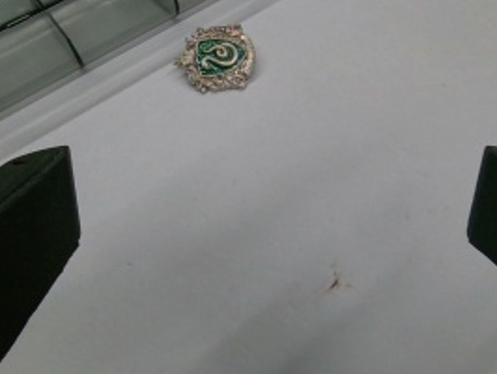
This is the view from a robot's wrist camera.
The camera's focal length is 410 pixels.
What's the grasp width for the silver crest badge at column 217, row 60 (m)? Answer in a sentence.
The silver crest badge at column 217, row 60 is roughly 0.039 metres across.
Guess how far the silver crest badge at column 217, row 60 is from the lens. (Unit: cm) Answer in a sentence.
The silver crest badge at column 217, row 60 has a depth from the camera of 19.8 centimetres.
